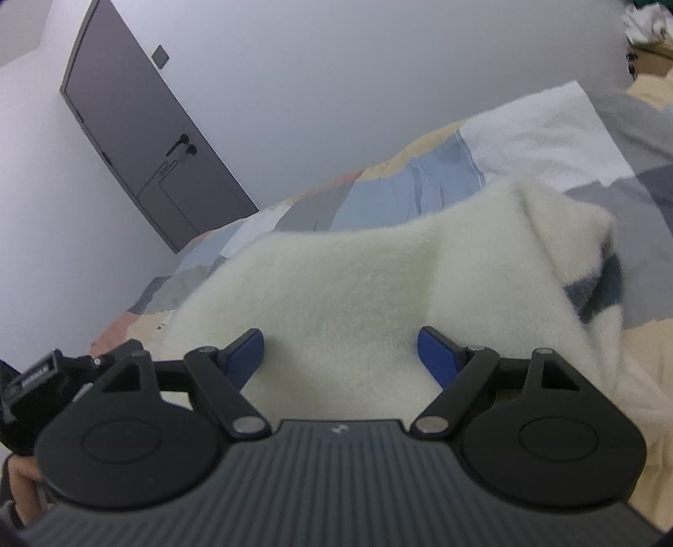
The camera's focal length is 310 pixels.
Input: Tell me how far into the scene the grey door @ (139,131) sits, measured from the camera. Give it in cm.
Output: That's 135.2 cm.
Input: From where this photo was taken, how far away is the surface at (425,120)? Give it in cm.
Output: 95.0 cm or so.
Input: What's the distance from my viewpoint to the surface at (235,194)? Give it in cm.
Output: About 145.8 cm from the camera.
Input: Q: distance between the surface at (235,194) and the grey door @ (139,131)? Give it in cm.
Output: Best guess: 72.4 cm.
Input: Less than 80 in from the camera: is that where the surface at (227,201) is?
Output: yes
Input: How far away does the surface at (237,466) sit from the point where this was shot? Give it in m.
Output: Roughly 0.045 m.
